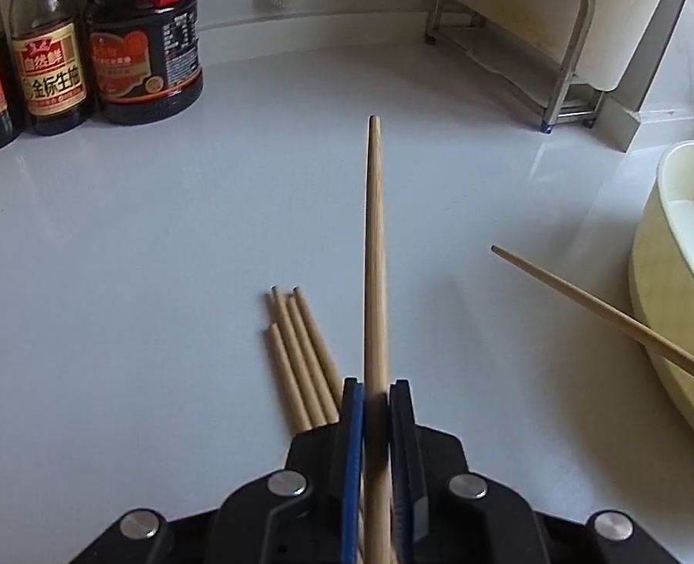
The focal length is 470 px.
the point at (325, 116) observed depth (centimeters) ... 39
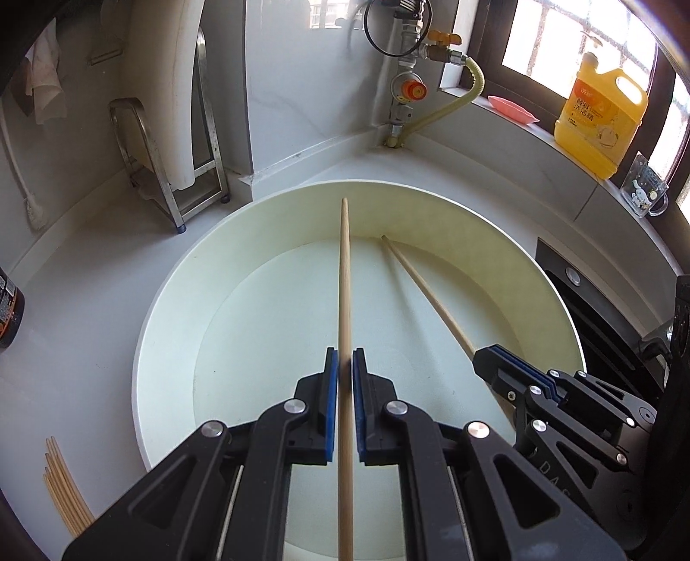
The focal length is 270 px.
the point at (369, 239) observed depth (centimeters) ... 24
